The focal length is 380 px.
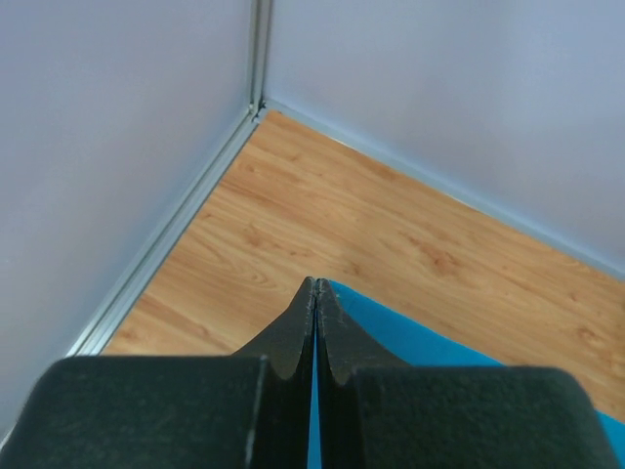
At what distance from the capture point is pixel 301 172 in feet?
2.403

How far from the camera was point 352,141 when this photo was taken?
2.564ft

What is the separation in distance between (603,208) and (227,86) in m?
0.708

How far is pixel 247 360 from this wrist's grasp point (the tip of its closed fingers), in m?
0.116

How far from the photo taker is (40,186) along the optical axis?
1.203 ft

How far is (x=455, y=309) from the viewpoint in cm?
67.8

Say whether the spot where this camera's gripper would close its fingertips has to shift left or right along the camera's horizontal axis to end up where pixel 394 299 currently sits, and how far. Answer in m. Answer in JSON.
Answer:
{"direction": "right", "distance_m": 0.131}

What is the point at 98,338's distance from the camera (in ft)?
1.813

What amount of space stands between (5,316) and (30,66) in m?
0.265

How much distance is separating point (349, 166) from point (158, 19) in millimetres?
430

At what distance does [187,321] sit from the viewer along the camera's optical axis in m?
0.579

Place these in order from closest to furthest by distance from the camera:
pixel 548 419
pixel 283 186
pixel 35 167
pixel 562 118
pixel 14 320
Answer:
1. pixel 548 419
2. pixel 35 167
3. pixel 14 320
4. pixel 562 118
5. pixel 283 186

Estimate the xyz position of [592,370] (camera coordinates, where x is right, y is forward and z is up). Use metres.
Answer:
(0.494, 0.680, -0.241)

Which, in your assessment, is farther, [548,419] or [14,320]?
[14,320]

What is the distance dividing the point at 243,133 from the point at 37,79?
18.01 inches

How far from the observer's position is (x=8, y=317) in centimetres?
40.7

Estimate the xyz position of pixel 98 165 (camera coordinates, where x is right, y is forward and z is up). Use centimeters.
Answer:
(-25.4, 43.5, 8.3)

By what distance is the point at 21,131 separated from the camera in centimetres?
31.8

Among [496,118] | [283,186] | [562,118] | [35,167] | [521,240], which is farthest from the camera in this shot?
[521,240]

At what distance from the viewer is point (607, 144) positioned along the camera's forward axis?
58.4cm

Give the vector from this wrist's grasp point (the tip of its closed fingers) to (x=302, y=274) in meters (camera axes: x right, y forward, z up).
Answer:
(-0.028, 0.499, -0.042)

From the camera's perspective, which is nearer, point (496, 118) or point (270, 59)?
point (496, 118)

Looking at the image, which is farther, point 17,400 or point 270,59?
point 270,59

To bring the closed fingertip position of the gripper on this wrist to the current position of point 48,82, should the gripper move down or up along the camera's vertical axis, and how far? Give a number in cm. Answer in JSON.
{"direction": "up", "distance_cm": 15.3}

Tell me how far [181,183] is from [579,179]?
2.271ft

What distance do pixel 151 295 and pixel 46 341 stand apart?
143 millimetres

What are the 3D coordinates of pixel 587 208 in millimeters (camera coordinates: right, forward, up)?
(496, 696, 53)
